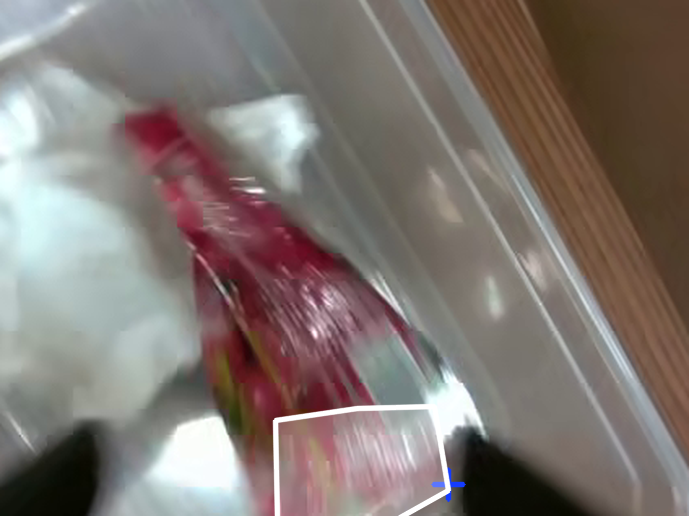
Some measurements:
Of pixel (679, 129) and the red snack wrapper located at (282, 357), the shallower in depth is the red snack wrapper located at (282, 357).
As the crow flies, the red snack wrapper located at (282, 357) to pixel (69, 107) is 12.8 cm.
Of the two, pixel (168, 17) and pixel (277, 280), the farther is pixel (168, 17).
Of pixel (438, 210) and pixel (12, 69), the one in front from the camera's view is pixel (12, 69).
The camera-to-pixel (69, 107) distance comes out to 19.5 cm.
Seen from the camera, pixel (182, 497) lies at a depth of 20.8 cm.
